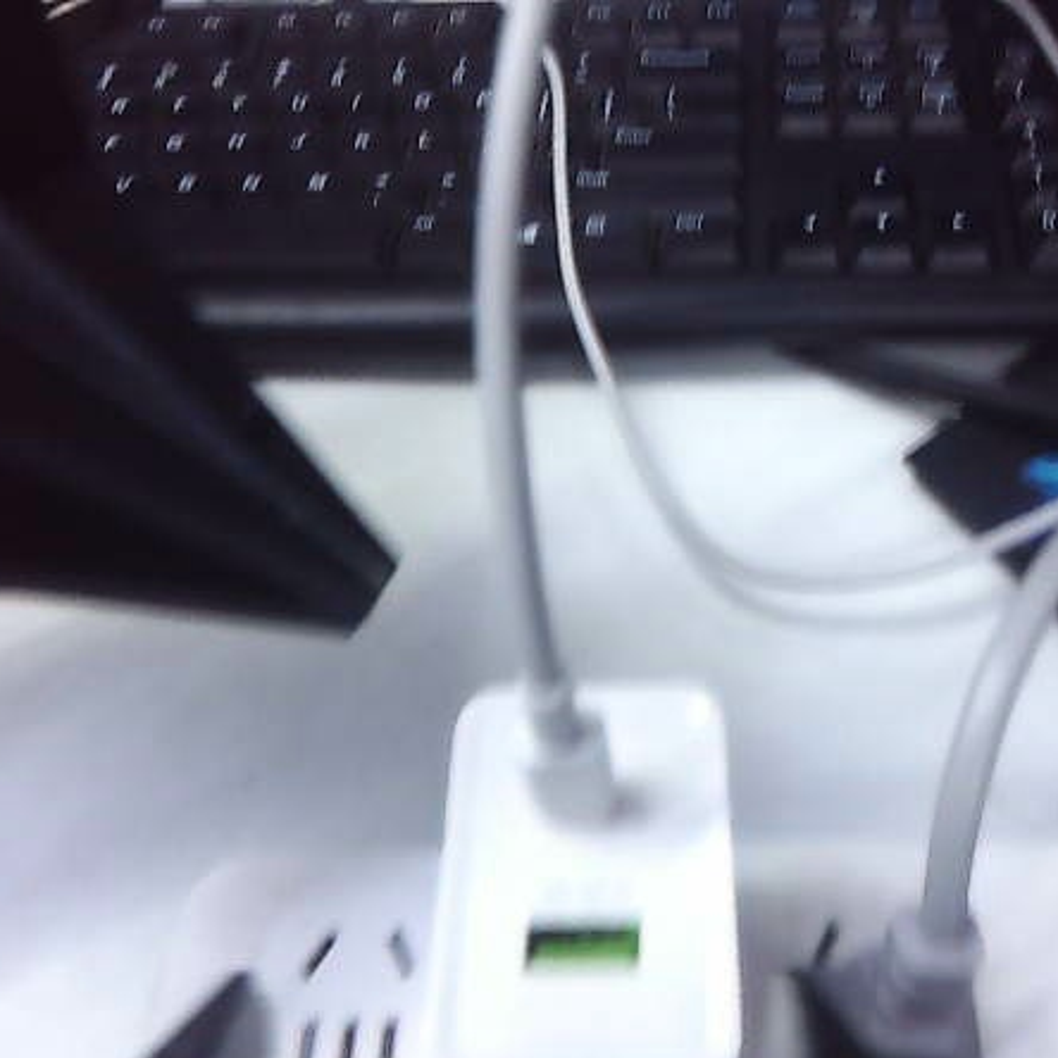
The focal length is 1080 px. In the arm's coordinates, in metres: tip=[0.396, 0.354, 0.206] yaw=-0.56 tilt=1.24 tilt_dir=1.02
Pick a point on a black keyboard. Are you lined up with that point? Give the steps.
Black keyboard: at (804, 167)
Where the gripper would land if it went straight down: (538, 1053)
Gap right in the image ≈ 0.052 m
Gap up in the image ≈ 0.248 m
Image right, in the arm's axes = (cos(yaw), sin(yaw)) = (cos(-0.56), sin(-0.56)) = (0.847, -0.531)
Image up, in the arm's axes = (-sin(yaw), cos(yaw)) = (0.531, 0.847)
Move = gap right × image right + gap up × image up = 0.052 × (0.847, -0.531) + 0.248 × (0.531, 0.847) = (0.176, 0.182) m
Goal = tip + move = (0.396, 0.354) + (0.176, 0.182) = (0.572, 0.536) m
Distance to move = √(0.176² + 0.182²) = 0.253 m
Lined up (within 0.02 m)? 0.253 ≥ 0.02, so no
